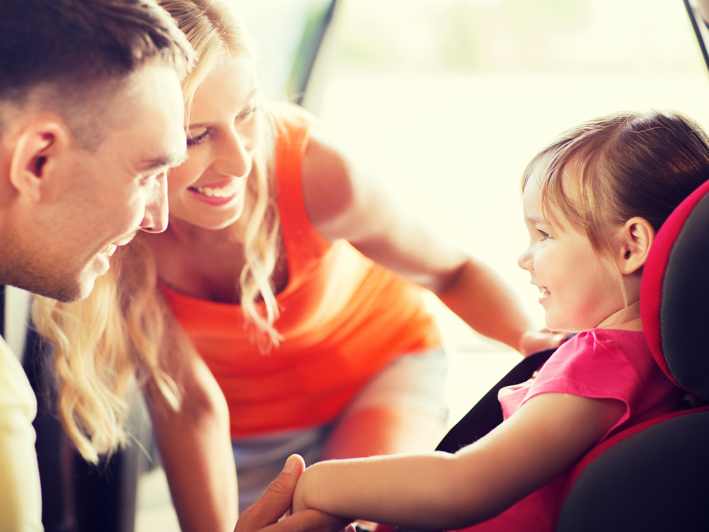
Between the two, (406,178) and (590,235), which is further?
(406,178)

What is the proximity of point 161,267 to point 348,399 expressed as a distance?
0.45 meters

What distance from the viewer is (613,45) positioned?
2.84 m

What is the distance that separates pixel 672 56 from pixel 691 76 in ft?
0.48

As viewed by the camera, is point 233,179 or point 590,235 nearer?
point 590,235

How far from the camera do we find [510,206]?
2223mm

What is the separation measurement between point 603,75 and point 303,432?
2.31m

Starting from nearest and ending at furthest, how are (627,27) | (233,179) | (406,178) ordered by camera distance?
(233,179) → (406,178) → (627,27)

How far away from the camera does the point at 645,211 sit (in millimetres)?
582

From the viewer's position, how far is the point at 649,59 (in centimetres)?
279

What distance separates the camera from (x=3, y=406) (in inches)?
20.0

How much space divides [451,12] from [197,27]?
217 centimetres

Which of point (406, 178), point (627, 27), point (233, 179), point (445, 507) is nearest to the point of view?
point (445, 507)

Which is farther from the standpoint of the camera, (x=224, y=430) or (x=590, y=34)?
(x=590, y=34)

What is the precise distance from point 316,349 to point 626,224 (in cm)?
66

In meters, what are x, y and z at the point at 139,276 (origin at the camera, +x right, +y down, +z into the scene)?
(-0.35, 0.02, 0.93)

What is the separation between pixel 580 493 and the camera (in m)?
0.52

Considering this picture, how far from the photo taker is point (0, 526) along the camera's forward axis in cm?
52

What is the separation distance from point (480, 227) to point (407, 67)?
1011mm

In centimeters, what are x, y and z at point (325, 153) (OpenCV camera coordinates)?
(-5, -18, 93)

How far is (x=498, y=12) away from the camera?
2781mm

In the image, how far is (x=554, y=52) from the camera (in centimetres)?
288

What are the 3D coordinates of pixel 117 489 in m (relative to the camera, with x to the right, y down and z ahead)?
(-0.42, 0.39, 1.02)
